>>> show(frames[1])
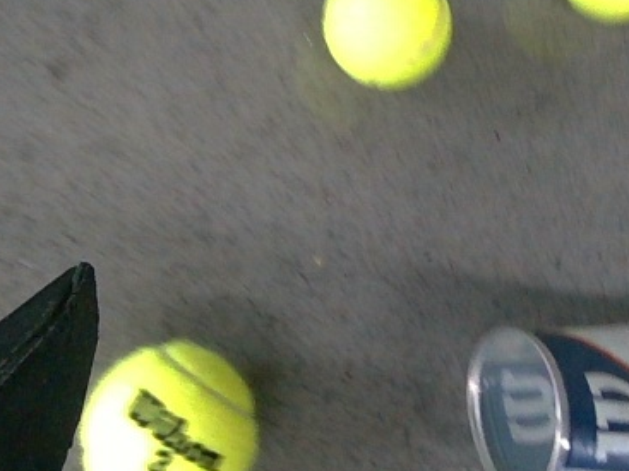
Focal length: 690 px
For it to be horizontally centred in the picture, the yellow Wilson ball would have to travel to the right.
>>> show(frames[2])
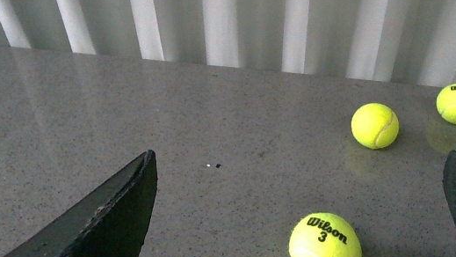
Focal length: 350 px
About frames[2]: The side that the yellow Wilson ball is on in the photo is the right.
